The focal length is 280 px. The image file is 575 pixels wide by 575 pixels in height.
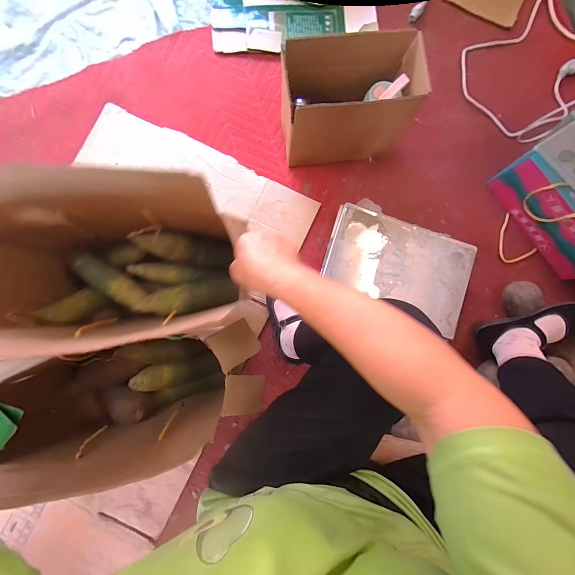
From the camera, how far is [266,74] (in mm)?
767

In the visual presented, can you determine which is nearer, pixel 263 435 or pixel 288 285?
pixel 288 285

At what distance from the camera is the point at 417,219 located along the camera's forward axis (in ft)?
2.49

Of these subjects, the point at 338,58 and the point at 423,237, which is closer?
the point at 338,58

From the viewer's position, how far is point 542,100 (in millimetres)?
776

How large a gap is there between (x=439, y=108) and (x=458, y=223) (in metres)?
0.33

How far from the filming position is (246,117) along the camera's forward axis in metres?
0.77

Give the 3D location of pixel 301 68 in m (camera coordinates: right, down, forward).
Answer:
(0.029, -0.445, 0.567)

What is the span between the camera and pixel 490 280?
0.77 meters

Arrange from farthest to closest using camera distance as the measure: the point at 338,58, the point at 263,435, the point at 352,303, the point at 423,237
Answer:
the point at 423,237 → the point at 338,58 → the point at 263,435 → the point at 352,303

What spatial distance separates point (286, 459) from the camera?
345mm

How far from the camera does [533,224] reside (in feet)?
2.46

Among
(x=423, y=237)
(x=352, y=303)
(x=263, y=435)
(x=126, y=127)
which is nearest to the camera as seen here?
(x=352, y=303)

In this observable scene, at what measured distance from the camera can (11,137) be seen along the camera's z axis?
723 mm

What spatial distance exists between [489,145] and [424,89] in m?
0.39

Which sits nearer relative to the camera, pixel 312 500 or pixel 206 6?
pixel 312 500

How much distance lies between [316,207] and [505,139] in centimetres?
58.2

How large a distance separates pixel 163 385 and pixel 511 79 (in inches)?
48.42

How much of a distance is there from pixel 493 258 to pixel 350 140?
503 millimetres

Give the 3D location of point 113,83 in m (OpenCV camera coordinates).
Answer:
(-0.471, -0.552, 0.754)

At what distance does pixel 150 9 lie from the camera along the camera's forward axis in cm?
77.2

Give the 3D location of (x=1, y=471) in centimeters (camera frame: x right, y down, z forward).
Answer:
(-40.3, 26.0, 39.3)

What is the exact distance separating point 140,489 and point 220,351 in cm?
51.2
